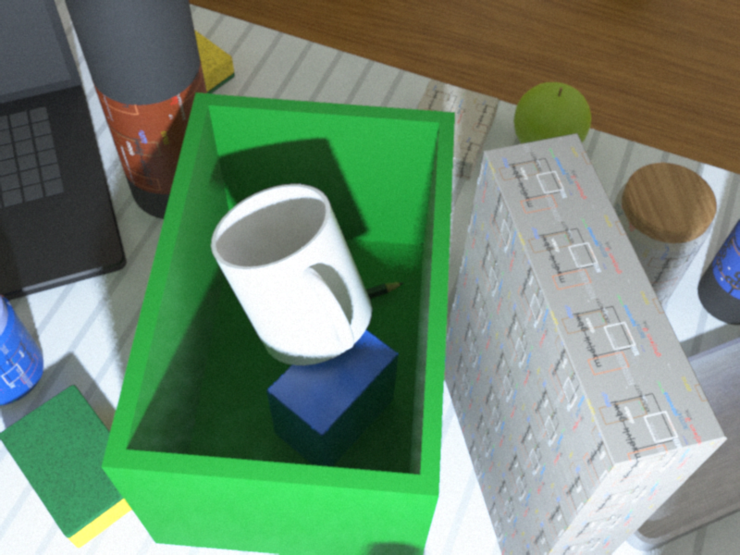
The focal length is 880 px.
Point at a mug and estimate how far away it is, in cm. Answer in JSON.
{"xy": [295, 277], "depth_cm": 58.7}
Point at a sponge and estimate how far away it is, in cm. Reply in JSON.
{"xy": [67, 464], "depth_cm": 65.8}
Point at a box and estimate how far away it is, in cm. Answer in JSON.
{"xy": [566, 361], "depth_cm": 44.0}
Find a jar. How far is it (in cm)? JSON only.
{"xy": [666, 221], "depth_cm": 67.2}
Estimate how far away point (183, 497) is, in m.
0.557
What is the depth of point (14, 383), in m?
0.696
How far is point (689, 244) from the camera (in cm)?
68.2
